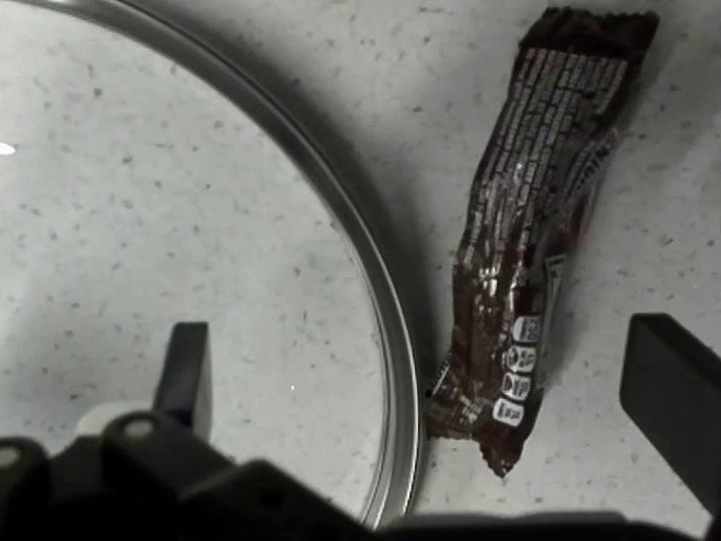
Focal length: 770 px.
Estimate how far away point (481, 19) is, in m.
0.208
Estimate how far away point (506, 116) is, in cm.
19.7
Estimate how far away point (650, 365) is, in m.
0.146
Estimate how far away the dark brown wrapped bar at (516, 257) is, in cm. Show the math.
True size ~ 12.0 cm
Endpoints: (461, 438), (593, 12)
Apparent size = sqrt((593 - 461)**2 + (438 - 12)**2) = 446 px
Distance from the camera = focal length * true size / apparent size = 770 * 12.0 / 446 = 20.7 cm
